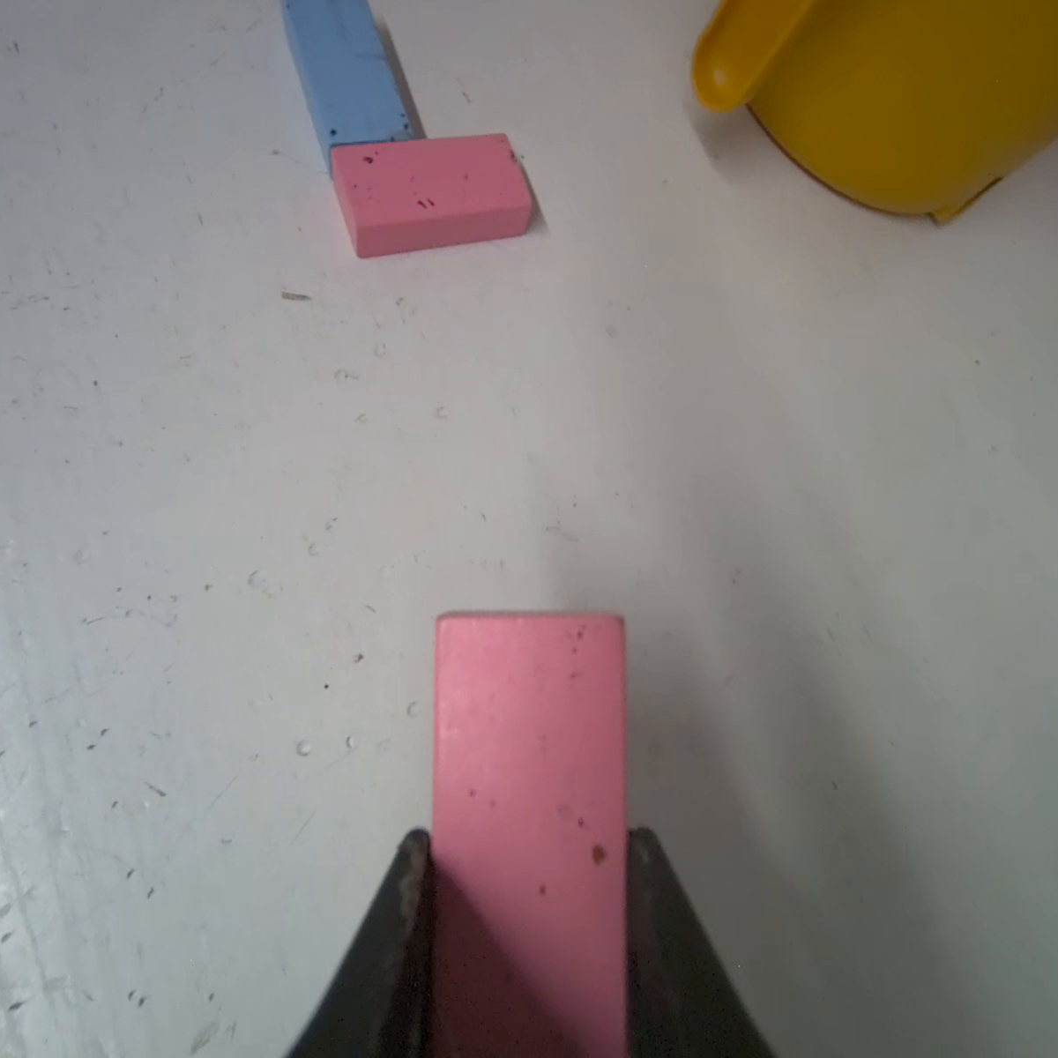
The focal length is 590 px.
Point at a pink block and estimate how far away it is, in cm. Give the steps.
Position in the image: (526, 835)
Edge pixels: (432, 835), (625, 835)
Apparent size = 625 - 432 = 193 px
Actual size ≈ 2.8 cm
Depth = focal length * actual size / apparent size = 590 * 2.8 / 193 = 8.6 cm
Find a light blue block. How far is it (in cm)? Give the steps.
Position in the image: (355, 104)
Edge pixels: (302, 85), (387, 60)
Apparent size = sqrt((387 - 302)^2 + (85 - 60)^2) = 89 px
Actual size ≈ 3.0 cm
Depth = focal length * actual size / apparent size = 590 * 3.0 / 89 = 19.9 cm
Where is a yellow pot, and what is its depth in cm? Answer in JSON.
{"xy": [908, 97], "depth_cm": 21.6}
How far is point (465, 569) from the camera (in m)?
0.177
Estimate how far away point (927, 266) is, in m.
0.267
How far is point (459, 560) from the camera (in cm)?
17.7
